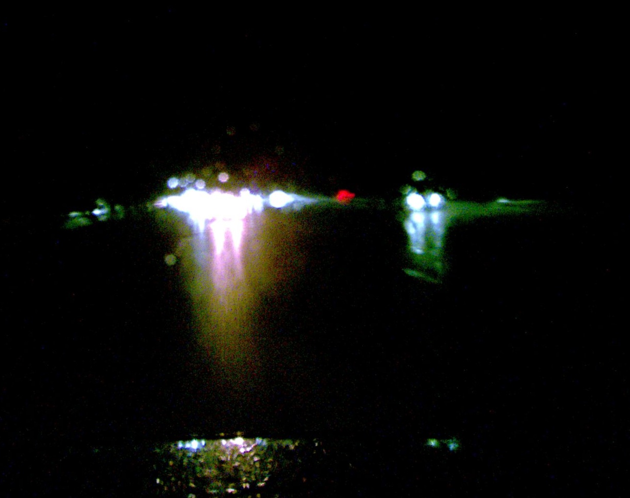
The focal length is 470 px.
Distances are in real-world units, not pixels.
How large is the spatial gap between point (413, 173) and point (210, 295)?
5.69m

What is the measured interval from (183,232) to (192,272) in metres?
11.6

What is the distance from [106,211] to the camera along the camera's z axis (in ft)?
96.4

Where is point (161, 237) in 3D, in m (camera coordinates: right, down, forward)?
(-6.50, -0.46, 19.56)

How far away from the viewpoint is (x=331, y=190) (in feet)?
9.46

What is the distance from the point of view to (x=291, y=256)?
12.2 metres

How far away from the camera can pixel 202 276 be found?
9.72m

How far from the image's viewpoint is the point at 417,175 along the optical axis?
3.01m

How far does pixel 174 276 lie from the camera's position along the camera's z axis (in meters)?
9.69

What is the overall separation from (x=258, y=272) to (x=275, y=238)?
662 centimetres

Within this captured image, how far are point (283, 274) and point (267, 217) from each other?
63.9 feet

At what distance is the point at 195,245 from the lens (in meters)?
15.7

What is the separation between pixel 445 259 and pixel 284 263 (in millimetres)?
3585

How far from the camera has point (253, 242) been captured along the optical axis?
1580 centimetres

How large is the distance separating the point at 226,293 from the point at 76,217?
16.9 m

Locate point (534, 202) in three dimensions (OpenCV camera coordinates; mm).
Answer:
(11297, -2445, 26055)

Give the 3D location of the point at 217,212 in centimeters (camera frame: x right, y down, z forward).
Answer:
(-658, -242, 3143)

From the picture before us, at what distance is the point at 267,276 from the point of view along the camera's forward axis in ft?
31.1
